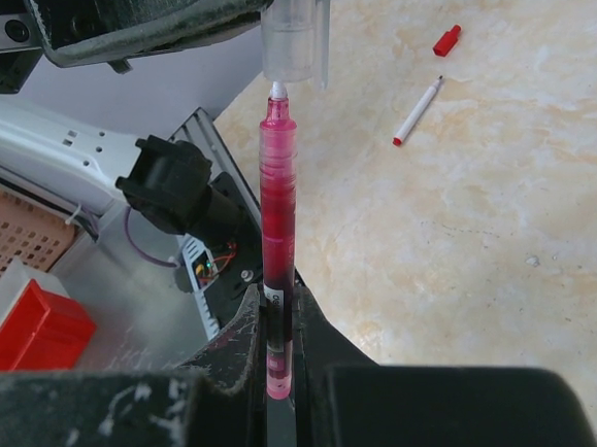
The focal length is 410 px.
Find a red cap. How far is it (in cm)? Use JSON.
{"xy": [442, 47], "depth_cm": 42.9}
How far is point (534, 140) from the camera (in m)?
0.337
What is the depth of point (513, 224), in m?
0.318
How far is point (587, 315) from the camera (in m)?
0.266
